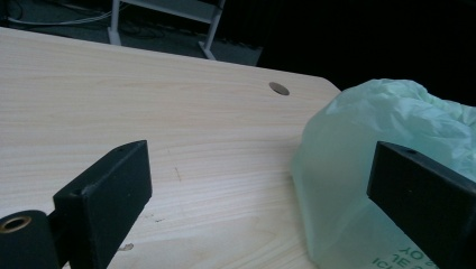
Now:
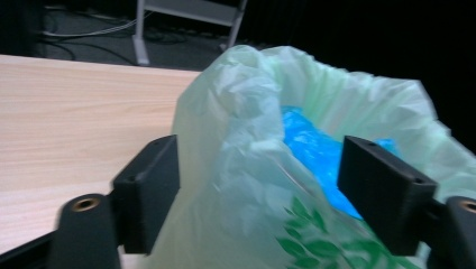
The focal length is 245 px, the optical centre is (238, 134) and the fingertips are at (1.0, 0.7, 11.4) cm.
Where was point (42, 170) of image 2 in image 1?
[4, 131]
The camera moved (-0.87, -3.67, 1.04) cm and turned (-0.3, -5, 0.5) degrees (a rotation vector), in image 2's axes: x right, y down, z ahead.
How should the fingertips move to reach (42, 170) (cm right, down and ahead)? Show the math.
Match in image 1: (4, 131)
Lens distortion: small
Corrected for the turn = (4, 131) rotated by (0.3, 5, -0.5) degrees = (42, 132)
Shift in y = 132 - 170 = -38 px
Pixels from centre = 132 - 134 = -2 px
Depth = (focal length * move down - pixels from centre * move ahead) / shift = (245 * (-3.67) - (-2) * 1.04) / (-38) = (-899.15 - (-2.08)) / (-38) = -897.07 / (-38) = 23.6 cm
Right of the camera: about -19.2 cm
Down from the camera: about 3.6 cm
Offset = (right, down, depth) - fingertips = (-19.2, 3.6, 23.6) - (1.0, 0.7, 11.4) = (-20.2, 2.9, 12.2) cm
If I closed now, would that point be between the fingertips? no
